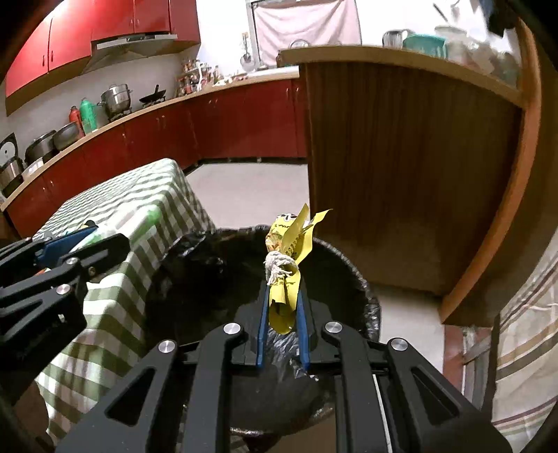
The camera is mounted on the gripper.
Please compare the yellow wrapper @ [288, 275] and the wooden counter @ [401, 157] and say which is nearer to the camera. Tell me briefly.
The yellow wrapper, it seems.
how about the bin @ [209, 279], is it farther than 0.5 metres from the camera
Nope.
Where along the depth axis is the point at [212, 178], counting from the camera? A rough figure will do. Tell me briefly.
The camera is 1.73 metres from the point at [212, 178].
closer to camera: the point at [387, 73] or the point at [230, 124]? Tell me briefly.
The point at [387, 73] is closest.
